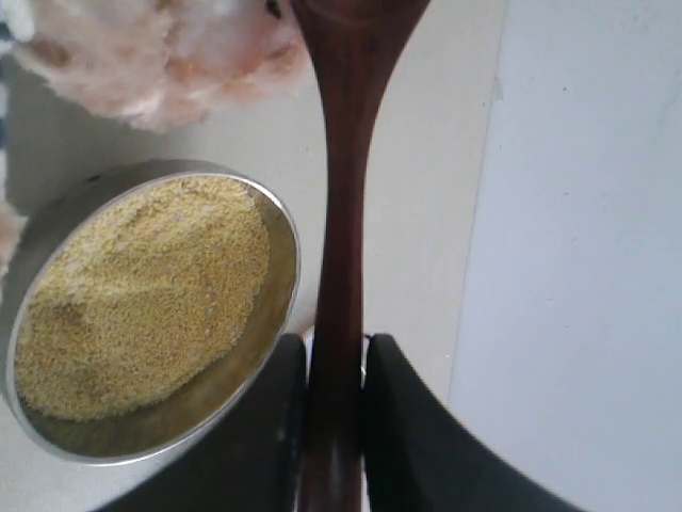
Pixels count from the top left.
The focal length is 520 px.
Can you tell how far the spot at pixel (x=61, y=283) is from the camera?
203 mm.
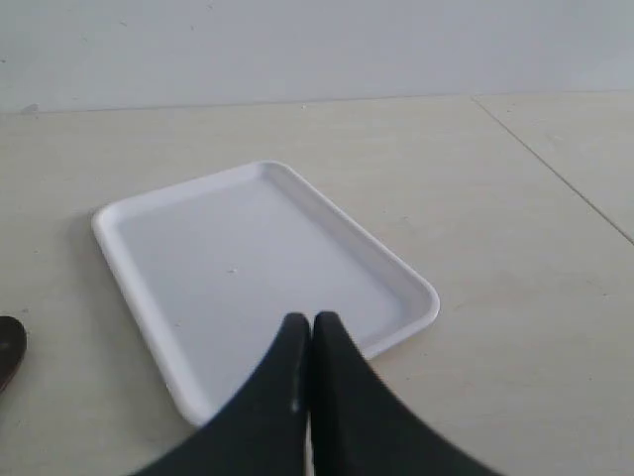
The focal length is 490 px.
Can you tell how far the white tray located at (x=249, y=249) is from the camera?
410 mm.
